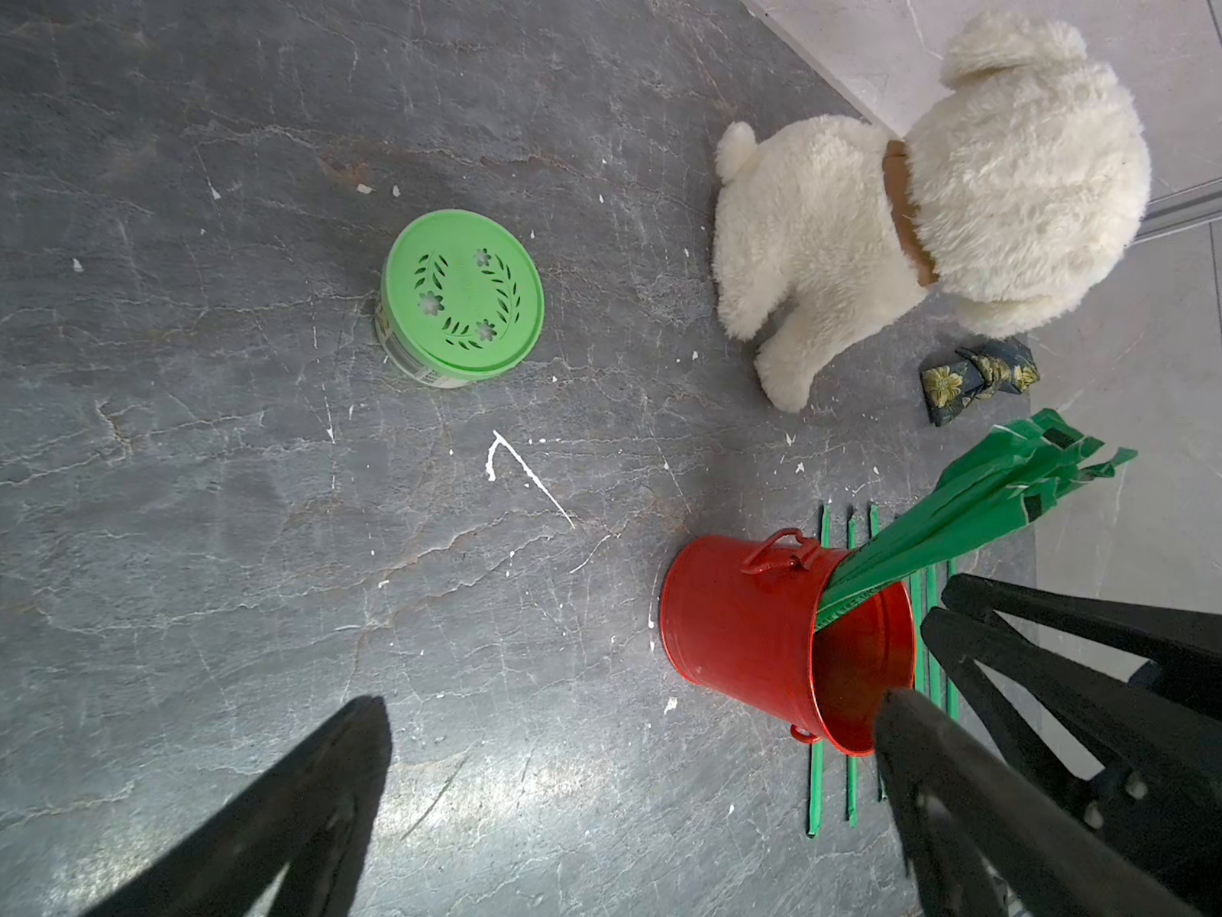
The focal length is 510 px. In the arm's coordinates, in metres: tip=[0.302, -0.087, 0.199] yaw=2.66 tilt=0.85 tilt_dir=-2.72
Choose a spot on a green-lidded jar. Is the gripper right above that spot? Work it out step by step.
Green-lidded jar: at (460, 310)
Where the gripper would land: (414, 607)
Offset right in the picture ≈ 0.000 m
Offset up in the picture ≈ 0.119 m
Picture right, in the arm's axes = (cos(yaw), sin(yaw)) = (cos(2.66), sin(2.66)) = (-0.886, 0.463)
Picture up, in the arm's axes = (-sin(yaw), cos(yaw)) = (-0.463, -0.886)
Move = offset right × picture right + offset up × picture up = 0.000 × (-0.886, 0.463) + 0.119 × (-0.463, -0.886) = (-0.055, -0.105) m
Target = tip + move = (0.302, -0.087) + (-0.055, -0.105) = (0.247, -0.192) m
Distance to move = √((-0.055)² + (-0.105)²) = 0.119 m
Lined up (within 0.02 m)? 0.119 ≥ 0.02, so no
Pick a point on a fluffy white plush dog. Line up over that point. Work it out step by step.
Fluffy white plush dog: at (1010, 212)
Where the gripper would land: (414, 607)
Offset right in the picture ≈ 0.240 m
Offset up in the picture ≈ 0.183 m
Picture right, in the arm's axes = (cos(yaw), sin(yaw)) = (cos(2.66), sin(2.66)) = (-0.886, 0.463)
Picture up, in the arm's axes = (-sin(yaw), cos(yaw)) = (-0.463, -0.886)
Move = offset right × picture right + offset up × picture up = 0.240 × (-0.886, 0.463) + 0.183 × (-0.463, -0.886) = (-0.297, -0.051) m
Target = tip + move = (0.302, -0.087) + (-0.297, -0.051) = (0.005, -0.138) m
Distance to move = √((-0.297)² + (-0.051)²) = 0.301 m
Lined up before the move (within 0.02 m)? 0.301 ≥ 0.02, so no
